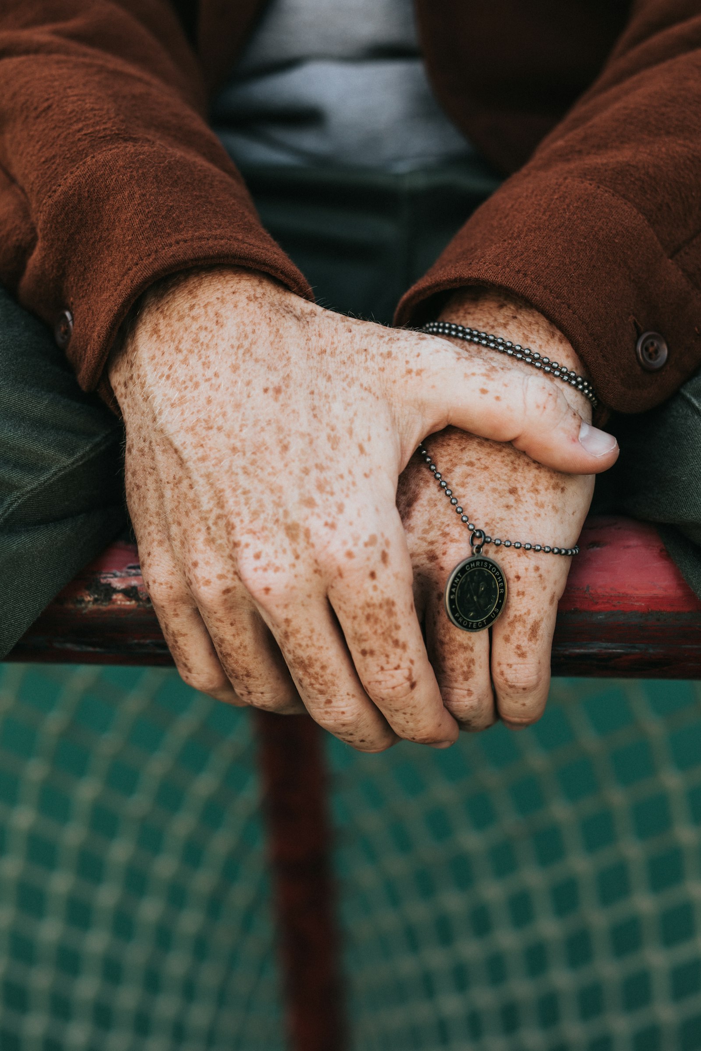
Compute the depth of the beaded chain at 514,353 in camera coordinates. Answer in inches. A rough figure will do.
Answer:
15
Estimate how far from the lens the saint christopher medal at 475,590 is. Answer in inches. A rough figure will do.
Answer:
14
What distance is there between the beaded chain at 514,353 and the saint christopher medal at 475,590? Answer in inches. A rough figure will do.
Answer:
3
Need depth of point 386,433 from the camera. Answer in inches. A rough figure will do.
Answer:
14
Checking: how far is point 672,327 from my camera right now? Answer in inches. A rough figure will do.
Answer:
16
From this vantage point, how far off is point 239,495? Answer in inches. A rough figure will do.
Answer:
14
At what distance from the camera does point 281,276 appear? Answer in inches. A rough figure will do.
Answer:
15
